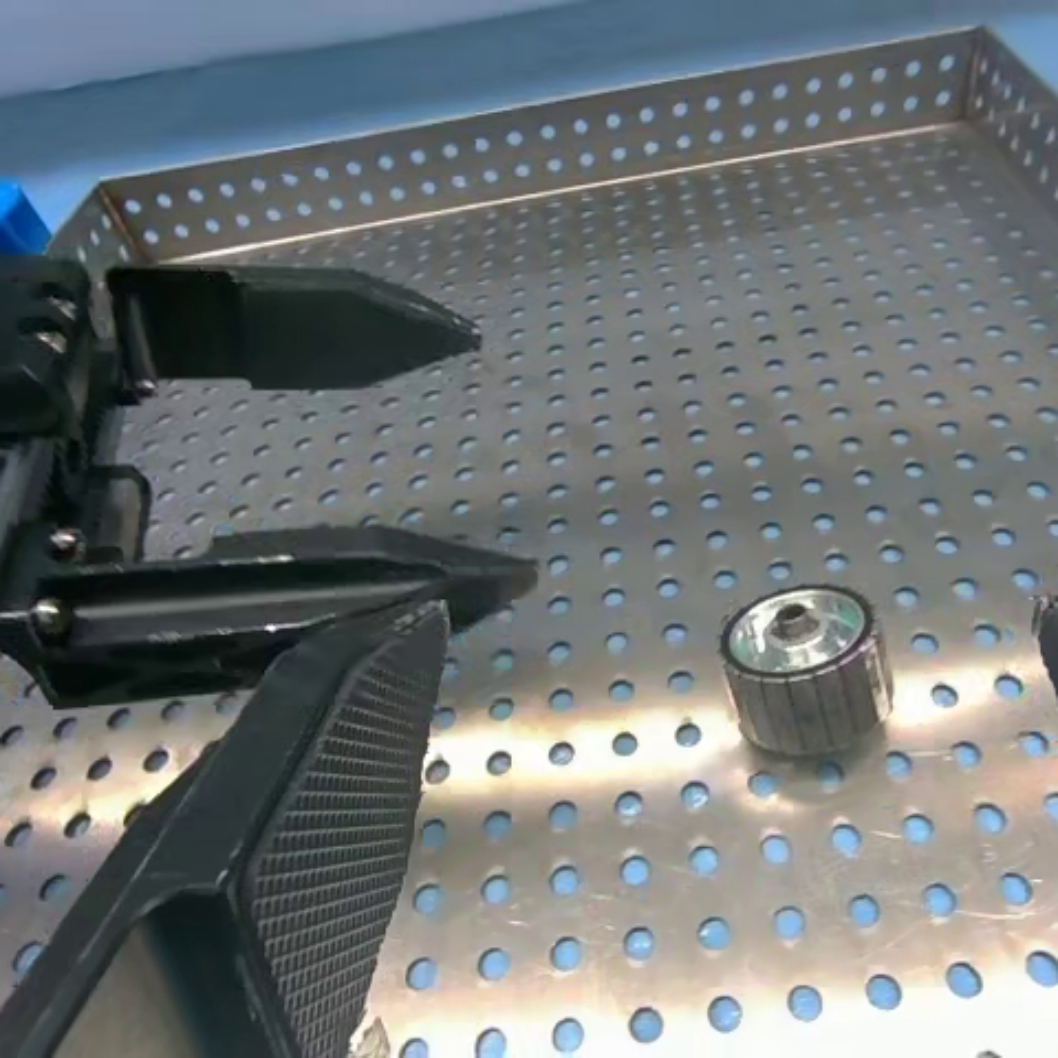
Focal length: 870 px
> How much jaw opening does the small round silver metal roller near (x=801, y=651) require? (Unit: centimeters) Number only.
3.4
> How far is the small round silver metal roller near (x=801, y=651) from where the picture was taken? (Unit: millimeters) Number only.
184
